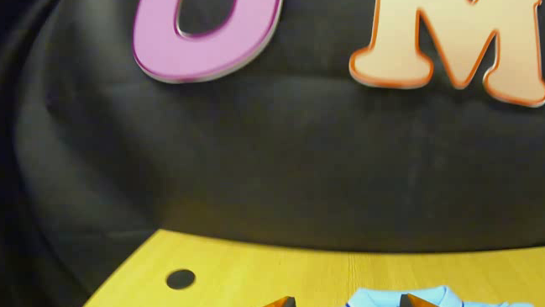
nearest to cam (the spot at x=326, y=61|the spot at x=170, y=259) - The spot at x=326, y=61
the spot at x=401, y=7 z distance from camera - 283 millimetres
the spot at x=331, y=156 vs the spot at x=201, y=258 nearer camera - The spot at x=331, y=156
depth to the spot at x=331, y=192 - 386 millimetres
